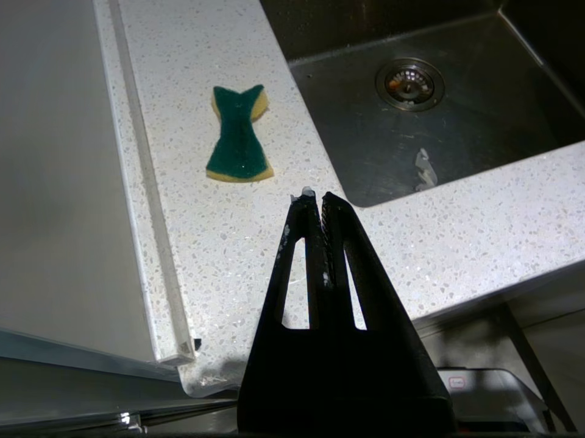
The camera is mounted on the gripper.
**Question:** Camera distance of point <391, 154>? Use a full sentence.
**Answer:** Relative to the camera, point <391, 154> sits at a depth of 60.7 cm.

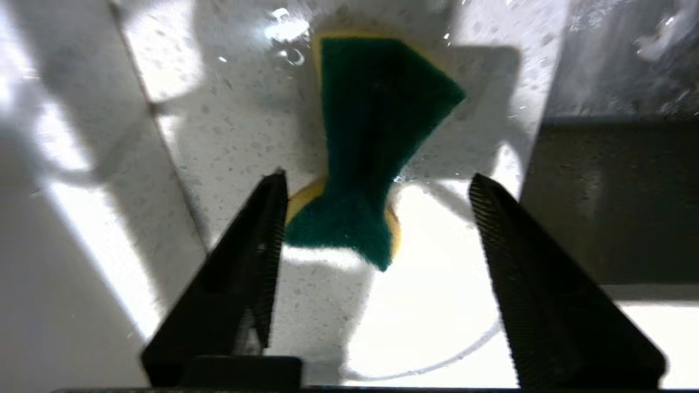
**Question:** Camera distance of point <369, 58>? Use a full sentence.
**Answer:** Relative to the camera, point <369, 58> sits at a depth of 10.9 cm.

